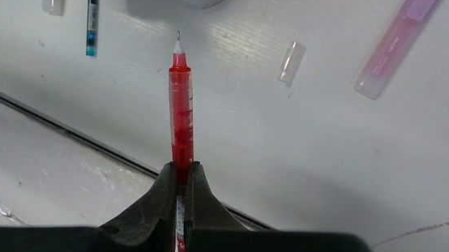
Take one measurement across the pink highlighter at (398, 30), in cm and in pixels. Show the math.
True span ≈ 2.5 cm
Opposite edges: (390, 25), (414, 40)
Apparent span = sqrt((414 - 390)^2 + (40 - 25)^2) = 28 px
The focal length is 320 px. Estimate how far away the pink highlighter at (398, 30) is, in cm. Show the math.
Depth = focal length * true span / apparent span = 320 * 2.5 / 28 = 28.6 cm
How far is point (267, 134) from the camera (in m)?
0.336
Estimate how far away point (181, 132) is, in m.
0.134
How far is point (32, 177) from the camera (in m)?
0.422
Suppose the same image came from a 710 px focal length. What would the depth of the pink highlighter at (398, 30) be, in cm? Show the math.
Depth = focal length * true span / apparent span = 710 * 2.5 / 28 = 63.4 cm
